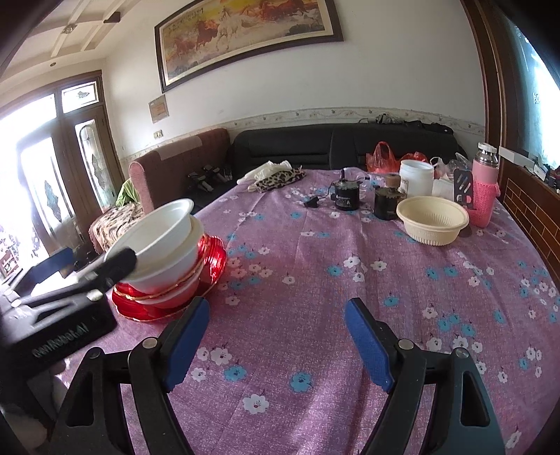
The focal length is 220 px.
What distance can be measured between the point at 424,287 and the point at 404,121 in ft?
5.268

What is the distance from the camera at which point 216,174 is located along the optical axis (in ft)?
4.982

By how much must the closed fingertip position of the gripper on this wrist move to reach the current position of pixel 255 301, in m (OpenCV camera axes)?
(-0.030, 0.045, 0.159)

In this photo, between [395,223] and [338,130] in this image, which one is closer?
[395,223]

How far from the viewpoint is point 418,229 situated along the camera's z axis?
30.0cm

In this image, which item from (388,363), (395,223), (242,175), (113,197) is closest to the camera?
(388,363)

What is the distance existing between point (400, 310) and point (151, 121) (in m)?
2.922

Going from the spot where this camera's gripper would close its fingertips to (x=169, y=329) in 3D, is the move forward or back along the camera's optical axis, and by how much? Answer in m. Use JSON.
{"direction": "back", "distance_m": 0.046}

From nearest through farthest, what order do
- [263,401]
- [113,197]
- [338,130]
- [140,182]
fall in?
[263,401], [140,182], [338,130], [113,197]

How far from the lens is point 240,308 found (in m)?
0.279

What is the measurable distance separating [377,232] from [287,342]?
265mm

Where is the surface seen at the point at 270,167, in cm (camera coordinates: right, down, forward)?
(-2.1, -25.0, 69.8)

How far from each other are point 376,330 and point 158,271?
0.691 ft

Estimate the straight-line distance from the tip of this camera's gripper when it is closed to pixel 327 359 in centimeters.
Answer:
12.6

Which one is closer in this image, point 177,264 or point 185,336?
point 185,336

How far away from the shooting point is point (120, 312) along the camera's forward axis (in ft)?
0.742

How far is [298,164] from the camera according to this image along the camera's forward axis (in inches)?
59.31

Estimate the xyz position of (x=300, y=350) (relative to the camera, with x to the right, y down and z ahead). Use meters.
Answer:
(0.027, 0.120, 0.216)

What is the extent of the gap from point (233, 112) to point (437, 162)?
171.7 centimetres

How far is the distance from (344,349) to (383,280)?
12.3 cm

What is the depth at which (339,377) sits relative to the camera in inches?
7.08

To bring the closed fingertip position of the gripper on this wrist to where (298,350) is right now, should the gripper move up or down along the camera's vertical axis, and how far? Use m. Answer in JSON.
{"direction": "down", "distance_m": 0.084}

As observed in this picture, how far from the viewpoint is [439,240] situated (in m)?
0.284

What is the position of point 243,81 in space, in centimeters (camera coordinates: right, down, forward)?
(-29.2, -141.1, 149.8)

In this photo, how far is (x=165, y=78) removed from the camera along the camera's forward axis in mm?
1620

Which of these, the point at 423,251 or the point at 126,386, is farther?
the point at 423,251

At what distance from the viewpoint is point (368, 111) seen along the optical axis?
1331mm
